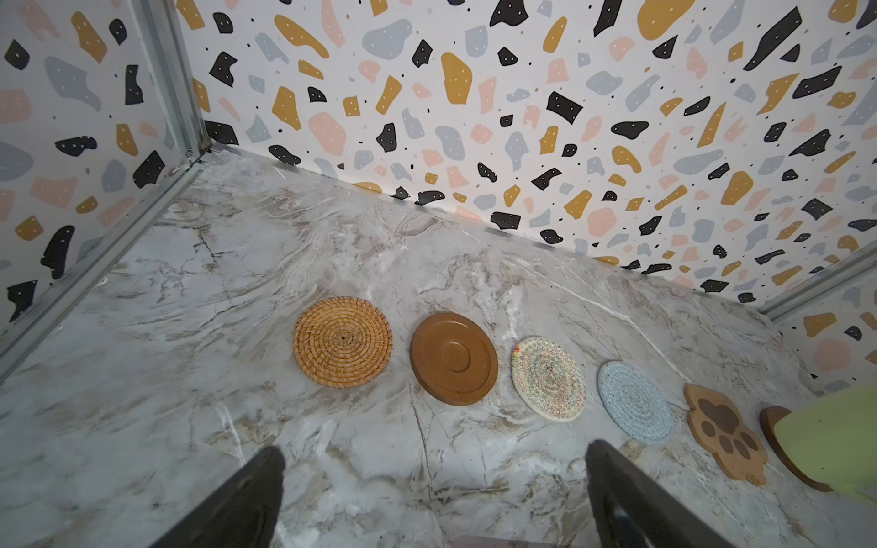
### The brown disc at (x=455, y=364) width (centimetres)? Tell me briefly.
Something like 10.8 cm.

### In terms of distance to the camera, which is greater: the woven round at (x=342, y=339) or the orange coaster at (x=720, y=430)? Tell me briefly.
The orange coaster is the more distant one.

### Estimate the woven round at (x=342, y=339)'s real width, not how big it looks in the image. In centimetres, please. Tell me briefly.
Maybe 10.6 cm.

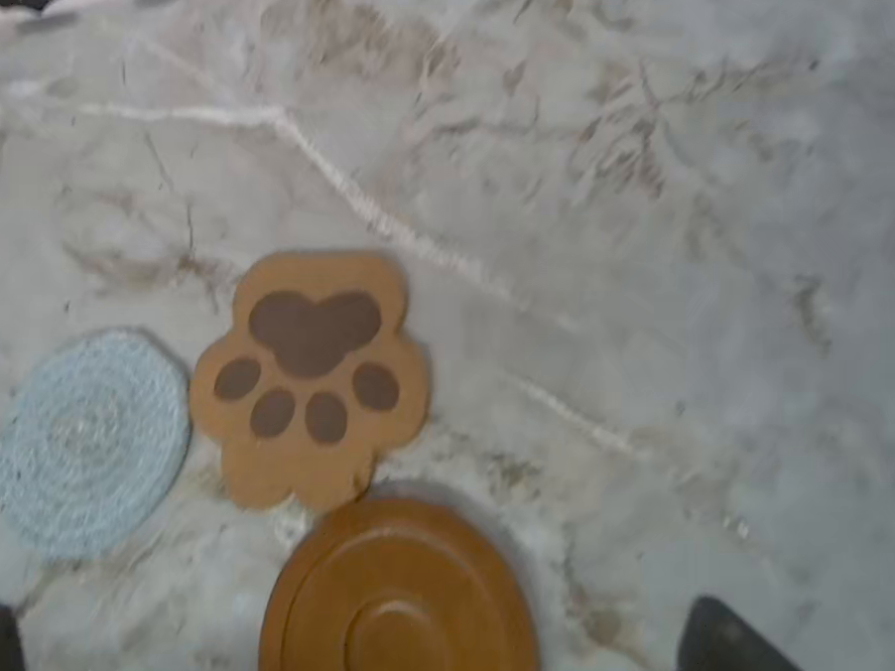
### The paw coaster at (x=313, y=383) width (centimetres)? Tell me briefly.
Something like 11.8 cm.

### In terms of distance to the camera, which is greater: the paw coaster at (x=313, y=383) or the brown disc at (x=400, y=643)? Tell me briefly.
The paw coaster is the more distant one.

